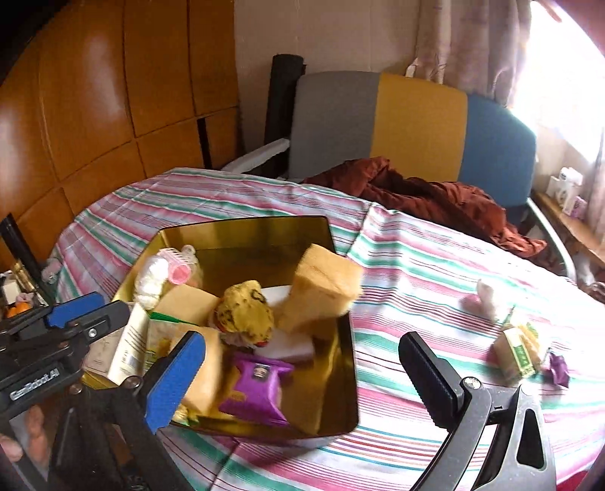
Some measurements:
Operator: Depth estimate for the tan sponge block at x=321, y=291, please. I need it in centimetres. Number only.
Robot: 18.5
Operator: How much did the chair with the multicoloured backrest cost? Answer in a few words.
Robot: Can't tell from the photo.
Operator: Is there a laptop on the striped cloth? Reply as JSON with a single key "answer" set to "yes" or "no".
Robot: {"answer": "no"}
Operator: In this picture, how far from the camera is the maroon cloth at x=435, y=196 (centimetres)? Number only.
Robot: 50.6
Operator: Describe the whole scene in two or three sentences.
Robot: A surface covered with a striped cloth holds a gold-coloured tray filled with tan blocks, a purple packet, a yellow patterned bundle and other small items. Black gripper arms reach in from the left and right, and a few more small items lie on the cloth at the right. Behind are a chair with a grey, yellow and blue back, a reddish-brown cloth, a wood-panelled surface and a bright curtained window.
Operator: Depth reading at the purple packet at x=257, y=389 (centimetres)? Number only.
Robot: 16.7
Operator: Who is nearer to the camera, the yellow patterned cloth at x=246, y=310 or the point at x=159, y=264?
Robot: yellow patterned cloth at x=246, y=310
